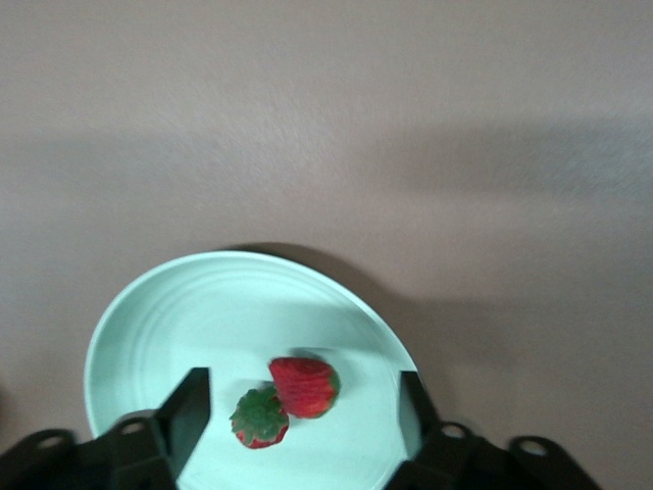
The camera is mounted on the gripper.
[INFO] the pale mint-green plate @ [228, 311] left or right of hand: Left.
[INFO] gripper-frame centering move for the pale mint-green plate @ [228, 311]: Left 4.8 cm / up 2.1 cm.
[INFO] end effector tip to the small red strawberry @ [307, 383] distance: 4.0 cm.
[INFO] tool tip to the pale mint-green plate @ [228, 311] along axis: 6.3 cm.
